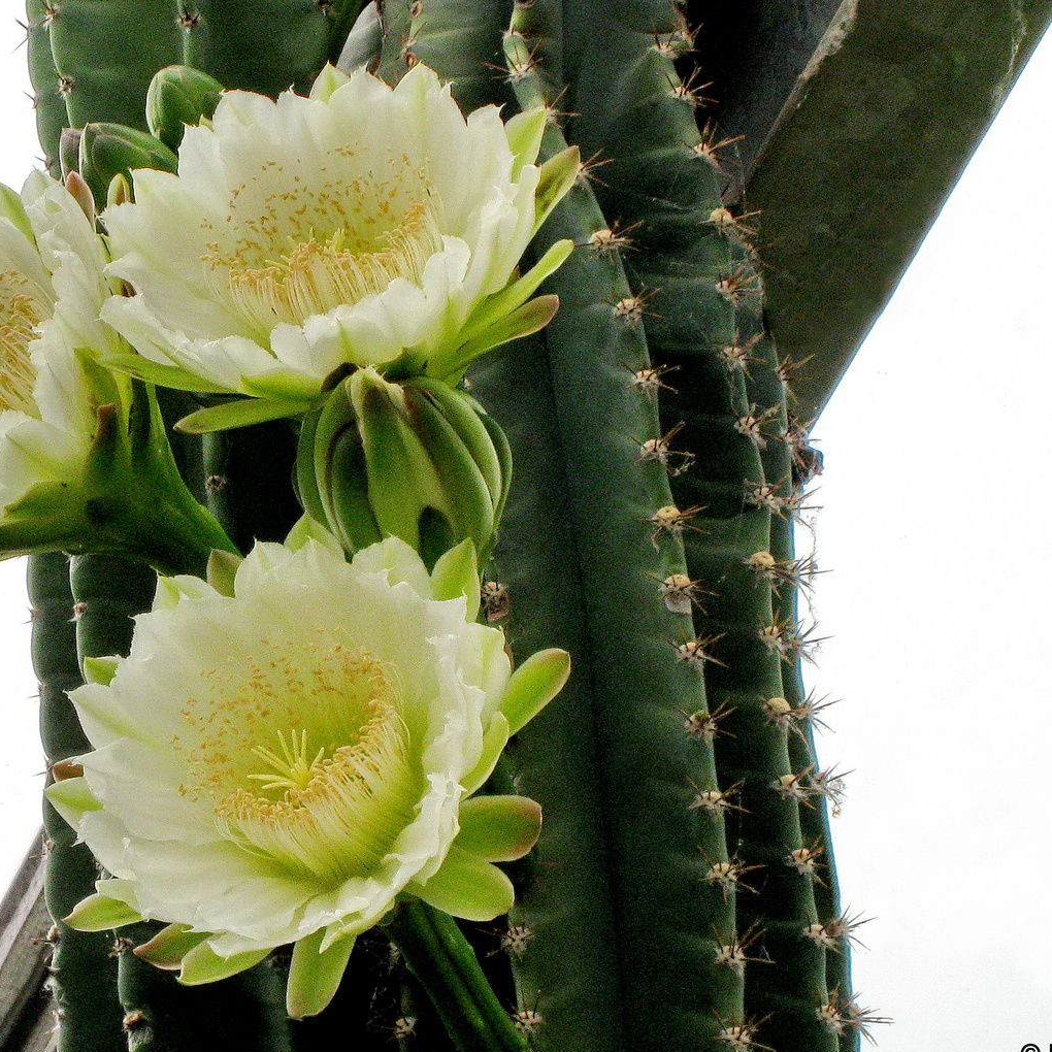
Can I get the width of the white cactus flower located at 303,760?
6.1 inches

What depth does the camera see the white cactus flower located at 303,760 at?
21.2 inches

